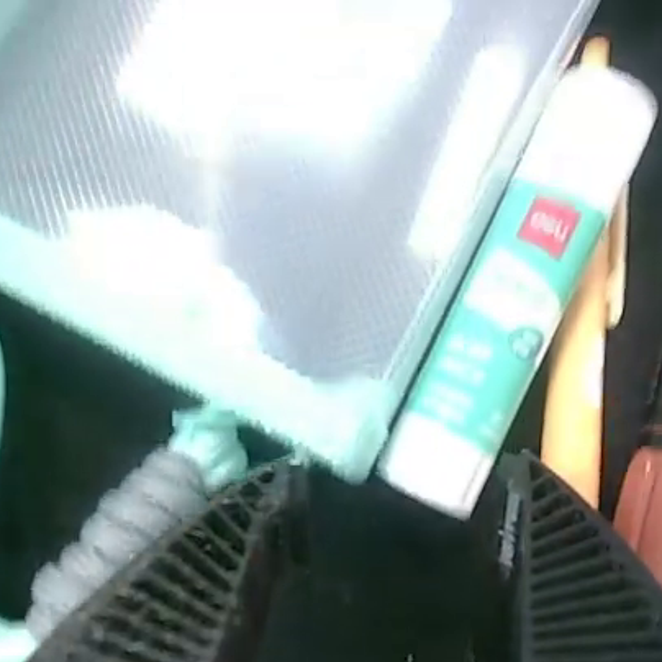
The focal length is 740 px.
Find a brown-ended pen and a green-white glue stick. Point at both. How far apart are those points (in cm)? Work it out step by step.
Brown-ended pen: at (651, 515), depth: about 13.5 cm
Green-white glue stick: at (585, 146), depth: about 13.4 cm
Difference across the image: about 6.8 cm
Depth difference = 13.5 - 13.4 = 0.1 cm
Total distance = sqrt(difference across the image^2 + depth difference^2) = sqrt(6.8^2 + 0.1^2) = 6.8 cm
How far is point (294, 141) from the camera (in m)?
0.155
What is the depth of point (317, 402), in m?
0.133
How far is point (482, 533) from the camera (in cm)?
14.5
